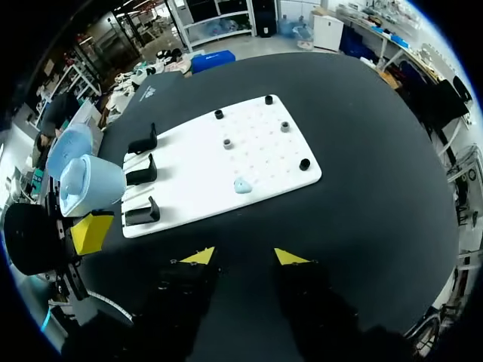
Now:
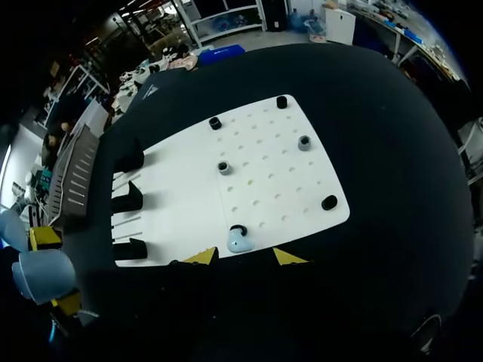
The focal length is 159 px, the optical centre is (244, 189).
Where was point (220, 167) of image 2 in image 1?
[225, 143]
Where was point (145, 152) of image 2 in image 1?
[158, 137]
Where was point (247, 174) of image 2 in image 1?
[244, 148]
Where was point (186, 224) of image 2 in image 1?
[196, 187]
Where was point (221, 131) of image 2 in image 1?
[223, 120]
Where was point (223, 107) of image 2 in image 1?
[223, 103]
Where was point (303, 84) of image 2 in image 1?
[286, 86]
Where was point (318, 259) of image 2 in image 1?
[301, 208]
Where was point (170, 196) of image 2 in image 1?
[182, 168]
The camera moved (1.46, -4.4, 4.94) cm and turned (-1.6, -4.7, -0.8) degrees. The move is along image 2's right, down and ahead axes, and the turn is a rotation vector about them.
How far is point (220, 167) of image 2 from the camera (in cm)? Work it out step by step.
Match in image 1: (225, 143)
Lens distortion: small
Corrected for the turn = (225, 143) rotated by (1.6, 4.7, 0.8) degrees = (239, 138)
Disparity in y = 138 - 167 = -29 px
Pixels from centre = 138 - 189 = -51 px
Depth = (focal length * move down - pixels from centre * move ahead) / disparity = (159 * (-4.4) - (-51) * 4.94) / (-29) = (-699.6 - (-251.94)) / (-29) = -447.66 / (-29) = 15.4 cm
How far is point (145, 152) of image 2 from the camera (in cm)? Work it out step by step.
Match in image 1: (158, 137)
Lens distortion: too large to triangulate
Estimated depth ~ 19.4 cm
